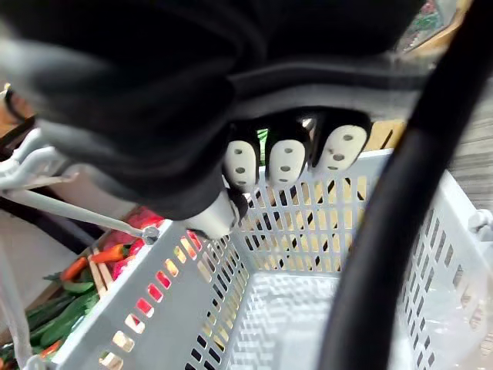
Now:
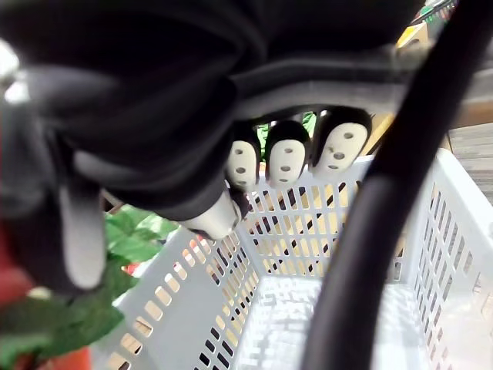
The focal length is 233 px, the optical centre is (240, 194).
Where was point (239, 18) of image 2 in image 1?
on the gripper
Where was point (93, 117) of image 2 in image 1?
on the gripper
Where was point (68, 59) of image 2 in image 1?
on the gripper
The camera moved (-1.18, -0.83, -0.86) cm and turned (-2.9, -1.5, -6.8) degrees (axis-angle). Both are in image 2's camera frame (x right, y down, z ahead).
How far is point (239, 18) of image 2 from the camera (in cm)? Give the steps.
Same point in image 1: it moves with the camera, so can't triangulate
Depth ≈ 4.9 cm
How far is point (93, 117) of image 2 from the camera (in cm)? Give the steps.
Same point in image 1: it moves with the camera, so can't triangulate
Depth ≈ 5.0 cm
